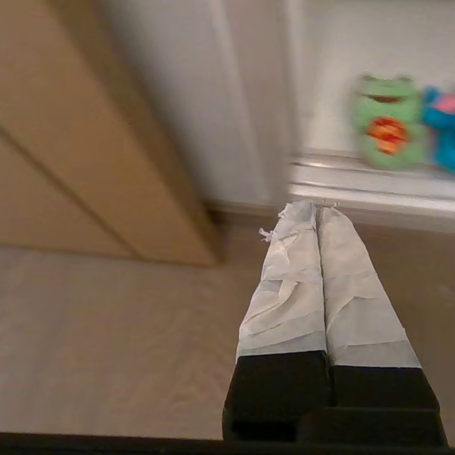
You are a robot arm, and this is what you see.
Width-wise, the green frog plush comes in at 11.5 centimetres.
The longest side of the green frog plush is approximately 16.6 centimetres.
